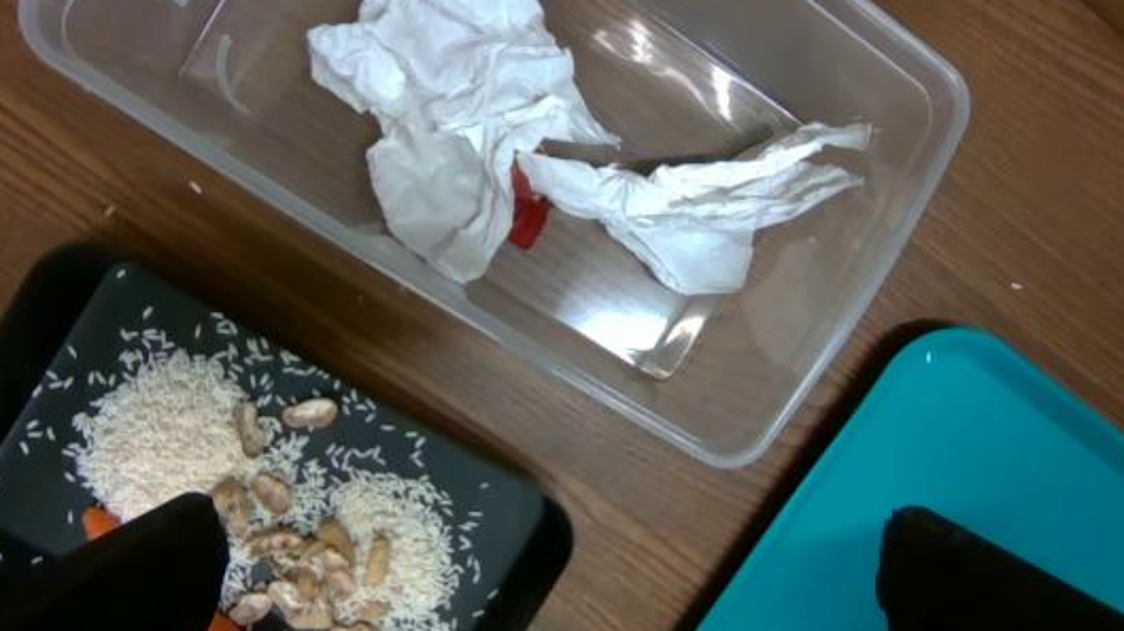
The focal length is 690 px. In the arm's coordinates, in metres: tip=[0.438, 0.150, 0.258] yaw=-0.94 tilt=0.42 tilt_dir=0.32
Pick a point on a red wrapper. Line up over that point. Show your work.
Red wrapper: pixel (525, 219)
Going straight down, the gripper lands at: (486, 331)
Gap right in the image ≈ 0.017 m
Gap up in the image ≈ 0.053 m
Image right, in the arm's axes = (cos(yaw), sin(yaw)) = (cos(-0.94), sin(-0.94)) = (0.590, -0.808)
Image up, in the arm's axes = (-sin(yaw), cos(yaw)) = (0.808, 0.590)
Move = gap right × image right + gap up × image up = 0.017 × (0.590, -0.808) + 0.053 × (0.808, 0.590) = (0.053, 0.018) m
New position = tip + move = (0.438, 0.150) + (0.053, 0.018) = (0.491, 0.168) m
Length of the move = √(0.053² + 0.018²) = 0.056 m
Lined up before moving (within 0.02 m)? 0.056 ≥ 0.02, so no
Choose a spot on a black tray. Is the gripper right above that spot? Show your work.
Black tray: pixel (1, 383)
Going straight down, the gripper lands at: (486, 331)
Gap right in the image ≈ -0.227 m
Gap up in the image ≈ -0.026 m
Image right, in the arm's axes = (cos(yaw), sin(yaw)) = (cos(-0.94), sin(-0.94)) = (0.590, -0.808)
Image up, in the arm's axes = (-sin(yaw), cos(yaw)) = (0.808, 0.590)
Move = gap right × image right + gap up × image up = -0.227 × (0.590, -0.808) + (-0.026) × (0.808, 0.590) = (-0.155, 0.168) m
New position = tip + move = (0.438, 0.150) + (-0.155, 0.168) = (0.283, 0.318) m
Length of the move = √((-0.155)² + 0.168²) = 0.229 m
Lined up (within 0.02 m)? 0.229 ≥ 0.02, so no
